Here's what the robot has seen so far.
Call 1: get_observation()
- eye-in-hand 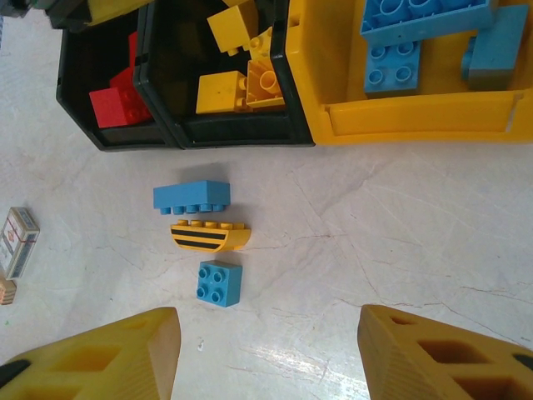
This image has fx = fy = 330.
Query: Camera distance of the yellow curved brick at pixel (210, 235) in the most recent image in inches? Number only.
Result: 10.2
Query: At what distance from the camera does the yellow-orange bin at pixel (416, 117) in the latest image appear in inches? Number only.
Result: 7.0
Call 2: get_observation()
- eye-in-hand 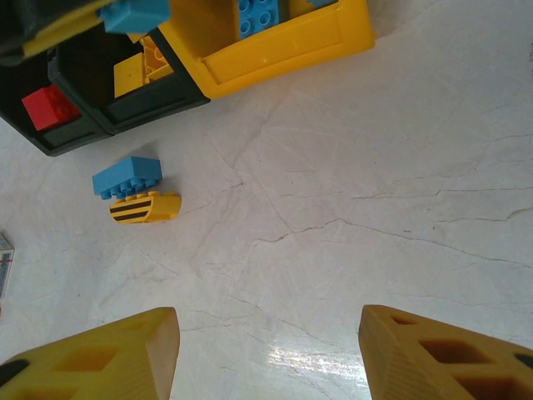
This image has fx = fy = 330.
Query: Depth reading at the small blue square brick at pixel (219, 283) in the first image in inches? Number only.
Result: 10.5
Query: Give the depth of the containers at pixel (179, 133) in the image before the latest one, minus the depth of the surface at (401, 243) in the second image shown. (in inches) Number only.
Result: 2.7
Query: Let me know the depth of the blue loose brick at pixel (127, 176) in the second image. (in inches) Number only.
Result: 11.3
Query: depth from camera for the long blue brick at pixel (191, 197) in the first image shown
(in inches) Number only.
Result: 10.7
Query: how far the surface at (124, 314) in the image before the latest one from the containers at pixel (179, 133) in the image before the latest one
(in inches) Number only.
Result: 8.5
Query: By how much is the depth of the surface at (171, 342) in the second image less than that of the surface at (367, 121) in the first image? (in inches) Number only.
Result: 4.0
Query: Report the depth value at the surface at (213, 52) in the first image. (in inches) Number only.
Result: 11.3
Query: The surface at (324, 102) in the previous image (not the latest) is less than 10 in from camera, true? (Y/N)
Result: Y.
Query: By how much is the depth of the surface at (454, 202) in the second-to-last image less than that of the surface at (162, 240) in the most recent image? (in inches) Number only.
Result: 4.2
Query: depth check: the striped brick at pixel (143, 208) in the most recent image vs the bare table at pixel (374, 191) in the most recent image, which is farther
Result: striped brick
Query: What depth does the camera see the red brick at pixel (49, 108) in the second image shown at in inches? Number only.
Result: 12.0
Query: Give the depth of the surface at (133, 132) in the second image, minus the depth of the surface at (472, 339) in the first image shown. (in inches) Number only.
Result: 10.4
